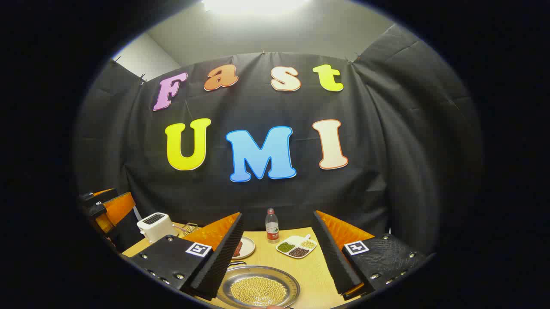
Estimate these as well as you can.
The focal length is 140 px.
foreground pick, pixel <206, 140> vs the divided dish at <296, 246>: The divided dish at <296, 246>.
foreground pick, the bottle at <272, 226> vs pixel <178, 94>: The bottle at <272, 226>.
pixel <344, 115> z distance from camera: 71.4 centimetres.
